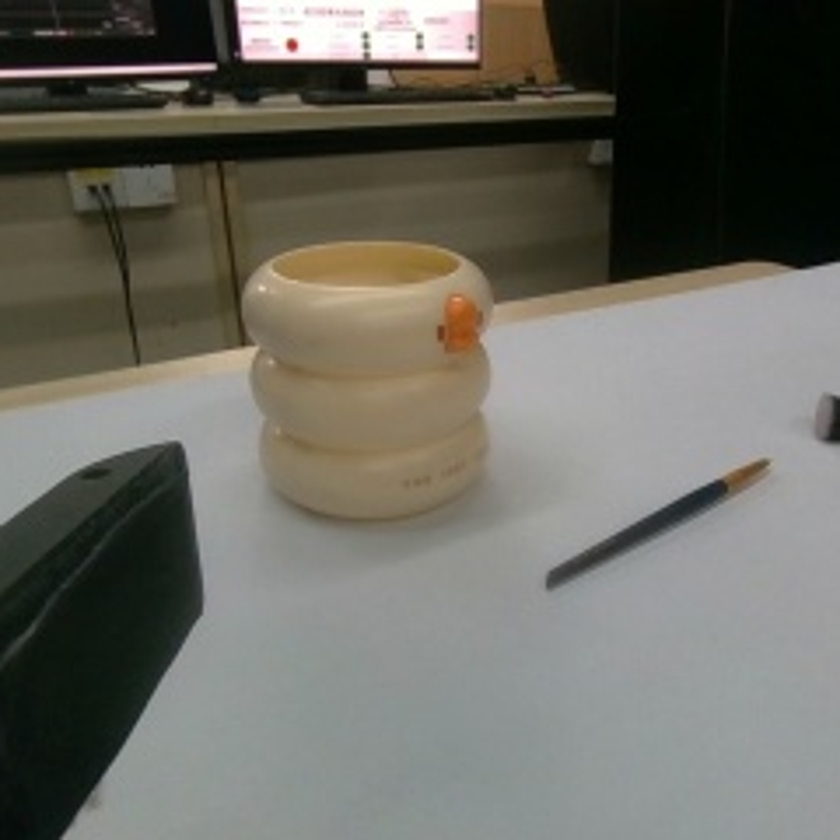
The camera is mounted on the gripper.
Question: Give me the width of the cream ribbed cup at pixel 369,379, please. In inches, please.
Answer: Around 3.8 inches, I'd say.

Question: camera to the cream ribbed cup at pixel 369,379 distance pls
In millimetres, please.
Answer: Roughly 292 millimetres.

